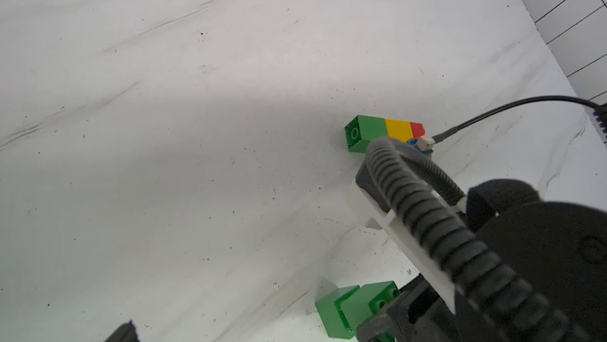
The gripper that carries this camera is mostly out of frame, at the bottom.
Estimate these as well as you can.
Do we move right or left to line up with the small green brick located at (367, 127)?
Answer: right
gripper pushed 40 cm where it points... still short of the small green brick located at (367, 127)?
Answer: no
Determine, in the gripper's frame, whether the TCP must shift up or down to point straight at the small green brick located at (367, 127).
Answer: down
